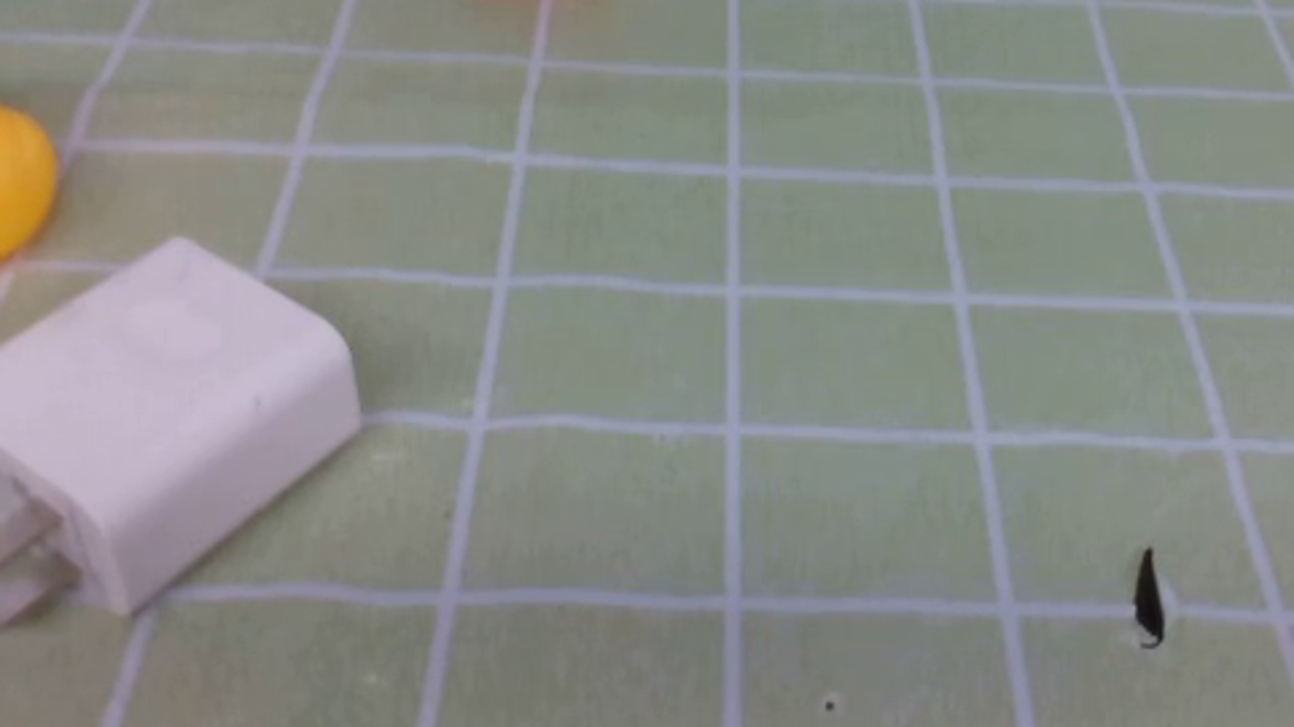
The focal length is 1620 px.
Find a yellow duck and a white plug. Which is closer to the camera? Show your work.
Yellow duck: pixel (9, 170), depth ≈ 32.4 cm
White plug: pixel (149, 418), depth ≈ 26.6 cm
Depths: 26.6 < 32.4
Closer: white plug
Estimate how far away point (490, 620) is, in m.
0.275
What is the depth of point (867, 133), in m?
0.391
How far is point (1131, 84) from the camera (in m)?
0.417
